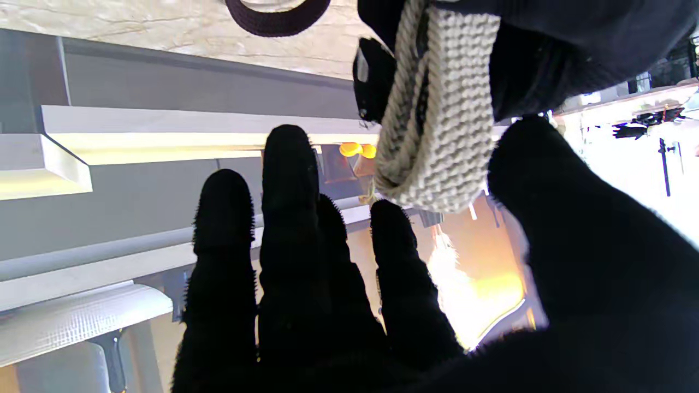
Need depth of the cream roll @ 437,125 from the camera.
roughly 9.8 cm
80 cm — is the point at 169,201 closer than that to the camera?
yes
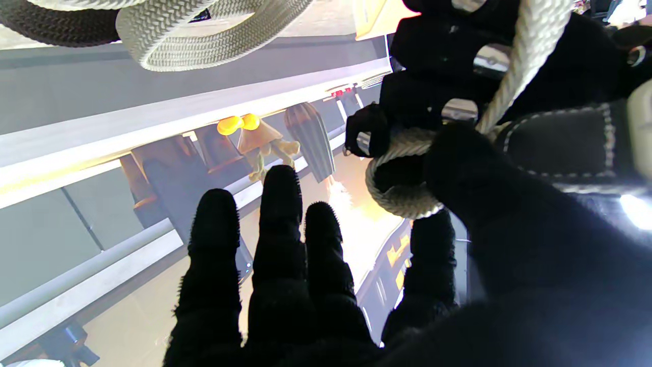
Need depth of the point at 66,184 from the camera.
roughly 31.3 cm
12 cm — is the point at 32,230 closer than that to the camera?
no
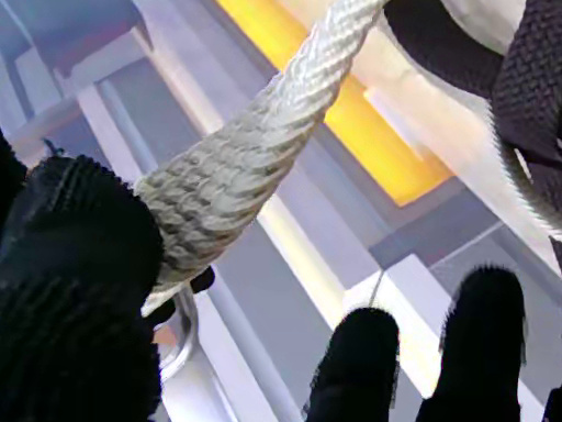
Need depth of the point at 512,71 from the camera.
roughly 23.2 cm
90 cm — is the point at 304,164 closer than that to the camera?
yes
